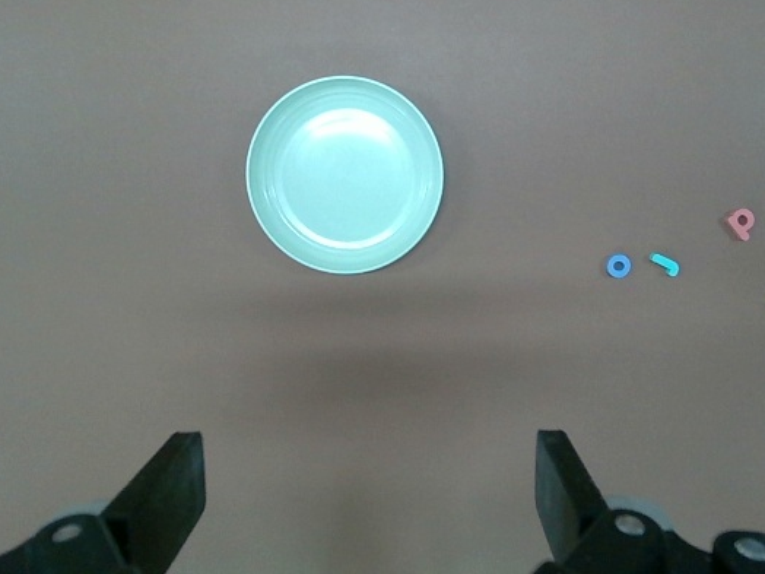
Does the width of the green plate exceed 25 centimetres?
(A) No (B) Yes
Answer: A
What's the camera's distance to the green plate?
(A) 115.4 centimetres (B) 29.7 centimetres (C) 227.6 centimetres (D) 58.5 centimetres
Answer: D
